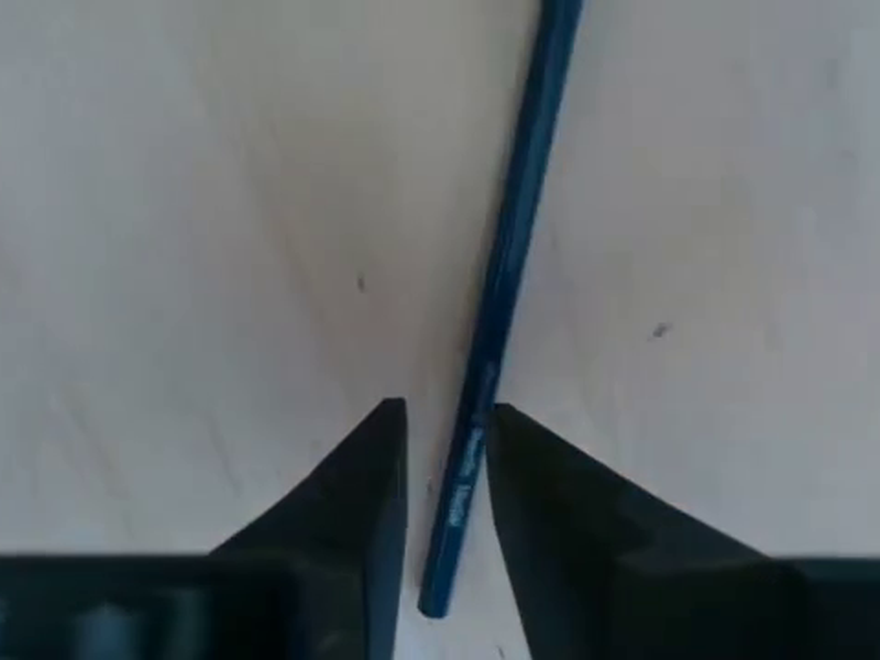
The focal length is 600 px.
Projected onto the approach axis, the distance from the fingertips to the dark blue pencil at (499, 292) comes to 16 millimetres.
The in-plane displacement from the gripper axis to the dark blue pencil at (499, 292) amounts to 10 millimetres right and 22 millimetres up.
